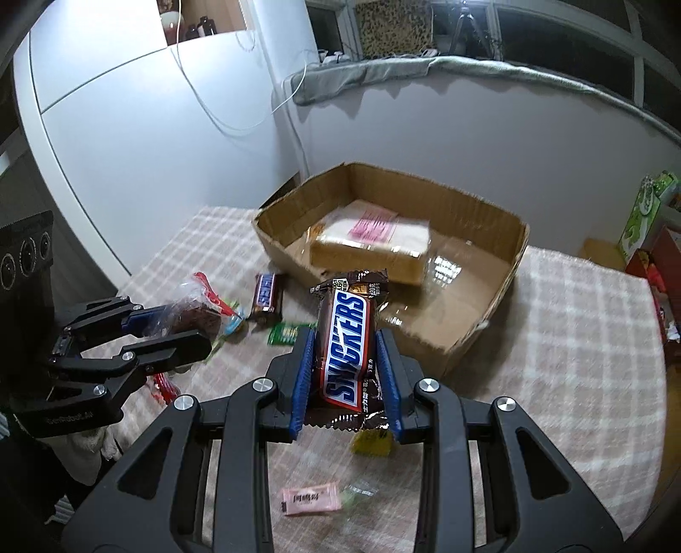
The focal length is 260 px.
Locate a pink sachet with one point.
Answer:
[310, 500]

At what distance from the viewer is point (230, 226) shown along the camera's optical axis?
41.9 cm

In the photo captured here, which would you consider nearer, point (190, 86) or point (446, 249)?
point (446, 249)

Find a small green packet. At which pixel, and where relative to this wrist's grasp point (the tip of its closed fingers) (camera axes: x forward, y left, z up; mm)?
(286, 334), offset (114, 55, -26)

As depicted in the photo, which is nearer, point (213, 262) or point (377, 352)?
point (377, 352)

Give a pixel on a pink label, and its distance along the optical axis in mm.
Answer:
(373,225), 262 mm

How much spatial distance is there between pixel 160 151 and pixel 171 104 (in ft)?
0.361

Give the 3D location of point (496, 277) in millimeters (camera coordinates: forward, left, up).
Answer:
(236, -158, -9)

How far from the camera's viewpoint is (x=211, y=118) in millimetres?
493

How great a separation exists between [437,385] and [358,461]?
12.9 cm

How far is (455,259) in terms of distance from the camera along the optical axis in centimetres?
26.4

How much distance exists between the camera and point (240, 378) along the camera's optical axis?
22.0 centimetres

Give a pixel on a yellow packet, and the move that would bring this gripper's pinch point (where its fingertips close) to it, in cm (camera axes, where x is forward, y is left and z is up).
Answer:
[371,443], offset (2.9, -2.0, -8.8)

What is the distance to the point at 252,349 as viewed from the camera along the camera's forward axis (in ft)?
0.793

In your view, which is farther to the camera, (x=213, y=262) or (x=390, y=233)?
(x=213, y=262)

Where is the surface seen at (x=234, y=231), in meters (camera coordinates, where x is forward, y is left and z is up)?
(0.403, 0.175, 0.061)

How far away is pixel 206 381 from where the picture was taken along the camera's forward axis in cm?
22.1

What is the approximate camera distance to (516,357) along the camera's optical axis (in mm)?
180

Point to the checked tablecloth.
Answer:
(587, 340)

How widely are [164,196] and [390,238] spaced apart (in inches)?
18.86

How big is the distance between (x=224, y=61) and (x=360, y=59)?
83.4cm

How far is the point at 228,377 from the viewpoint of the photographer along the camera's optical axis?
0.727ft
